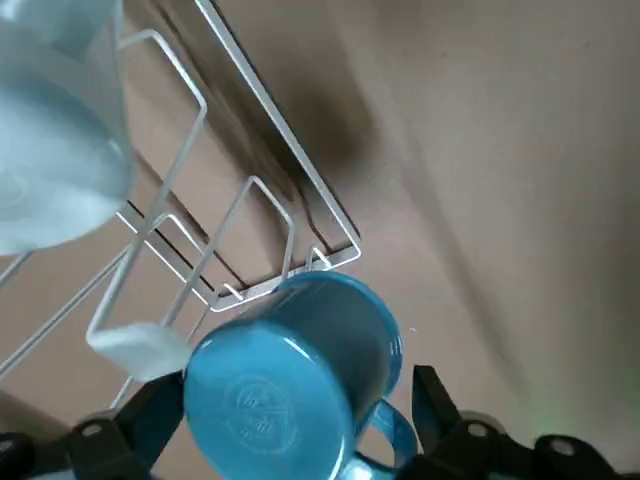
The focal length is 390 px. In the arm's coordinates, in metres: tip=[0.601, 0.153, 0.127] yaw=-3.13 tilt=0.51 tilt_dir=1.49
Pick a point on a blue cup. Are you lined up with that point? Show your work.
Blue cup: at (287, 382)
Where the gripper would land: (301, 371)
Error right in the picture ≈ -0.001 m
Error up in the picture ≈ 0.026 m (measured parallel to the ground, though from here the point appears below the landing spot)
Picture right, in the arm's axes = (cos(yaw), sin(yaw)) = (cos(-3.13), sin(-3.13)) = (-1.000, -0.012)
Picture up, in the arm's axes = (-sin(yaw), cos(yaw)) = (0.012, -1.000)
Move = error right × picture right + error up × picture up = -0.001 × (-1.000, -0.012) + 0.026 × (0.012, -1.000) = (0.001, -0.026) m
Goal = tip + move = (0.601, 0.153) + (0.001, -0.026) = (0.602, 0.127) m
Length of the move = √(0.001² + (-0.026)²) = 0.026 m
Lined up (within 0.02 m)? 0.026 ≥ 0.02, so no
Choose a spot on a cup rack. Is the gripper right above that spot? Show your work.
Cup rack: at (216, 304)
Where the gripper would land: (301, 371)
Error right in the picture ≈ -0.085 m
Error up in the picture ≈ -0.089 m (measured parallel to the ground, though from here the point appears above the landing spot)
Picture right, in the arm's axes = (cos(yaw), sin(yaw)) = (cos(-3.13), sin(-3.13)) = (-1.000, -0.012)
Picture up, in the arm's axes = (-sin(yaw), cos(yaw)) = (0.012, -1.000)
Move = error right × picture right + error up × picture up = -0.085 × (-1.000, -0.012) + (-0.089) × (0.012, -1.000) = (0.084, 0.090) m
Goal = tip + move = (0.601, 0.153) + (0.084, 0.090) = (0.685, 0.243) m
Length of the move = √(0.084² + 0.090²) = 0.123 m
Lined up (within 0.02 m)? 0.123 ≥ 0.02, so no
